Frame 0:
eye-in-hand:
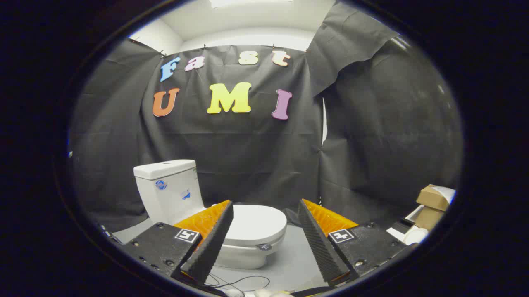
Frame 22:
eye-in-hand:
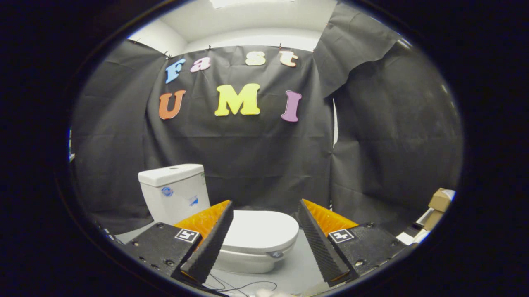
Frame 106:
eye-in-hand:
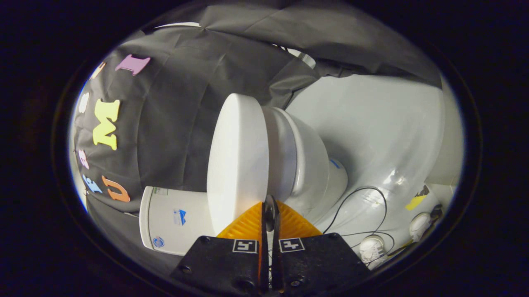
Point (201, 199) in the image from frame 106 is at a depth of 0.496 m.
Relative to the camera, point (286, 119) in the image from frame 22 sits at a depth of 1.116 m.
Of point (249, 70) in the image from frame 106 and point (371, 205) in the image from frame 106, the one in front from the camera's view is point (371, 205) in the image from frame 106.
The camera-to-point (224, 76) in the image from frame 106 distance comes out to 0.757 m.
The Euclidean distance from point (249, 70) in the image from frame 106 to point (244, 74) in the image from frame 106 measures 0.043 m.
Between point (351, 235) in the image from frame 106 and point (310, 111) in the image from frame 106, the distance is 0.805 m.
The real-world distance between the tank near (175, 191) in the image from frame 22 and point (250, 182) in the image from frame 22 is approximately 0.834 m.
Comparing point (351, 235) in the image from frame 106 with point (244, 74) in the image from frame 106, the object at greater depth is point (244, 74) in the image from frame 106.
